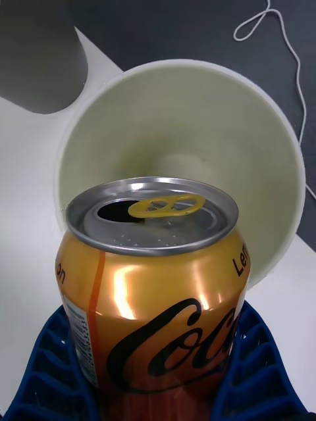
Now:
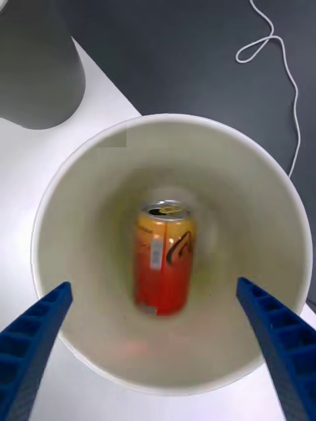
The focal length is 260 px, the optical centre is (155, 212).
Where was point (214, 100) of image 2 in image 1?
hidden
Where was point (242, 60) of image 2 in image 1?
[240, 38]
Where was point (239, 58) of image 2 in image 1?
[237, 37]
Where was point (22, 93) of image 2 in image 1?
[31, 75]
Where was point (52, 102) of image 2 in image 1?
[59, 85]
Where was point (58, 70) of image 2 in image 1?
[62, 51]
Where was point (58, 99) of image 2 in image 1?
[64, 81]
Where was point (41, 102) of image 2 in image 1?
[49, 84]
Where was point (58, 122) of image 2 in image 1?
[66, 106]
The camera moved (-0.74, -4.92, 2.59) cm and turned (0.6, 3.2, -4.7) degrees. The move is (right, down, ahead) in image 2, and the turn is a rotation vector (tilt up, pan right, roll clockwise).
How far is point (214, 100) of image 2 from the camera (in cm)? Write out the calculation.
Match in image 1: hidden, so can't triangulate
Depth ≈ 96.1 cm
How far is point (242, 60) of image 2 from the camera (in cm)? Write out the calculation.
Match in image 1: (240, 38)
Lens distortion: too large to triangulate
Depth ≈ 96.4 cm
